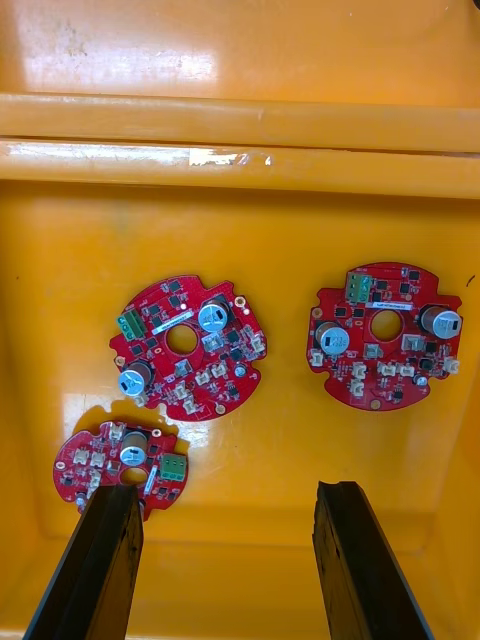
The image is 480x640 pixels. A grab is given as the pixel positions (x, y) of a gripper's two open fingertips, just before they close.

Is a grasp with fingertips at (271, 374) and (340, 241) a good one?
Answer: No

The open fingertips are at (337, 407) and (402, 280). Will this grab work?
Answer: No

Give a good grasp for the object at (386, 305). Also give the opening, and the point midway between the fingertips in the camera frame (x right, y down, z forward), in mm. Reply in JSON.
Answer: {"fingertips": [[331, 401], [377, 266]], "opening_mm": 90, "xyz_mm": [73, 17, 236]}

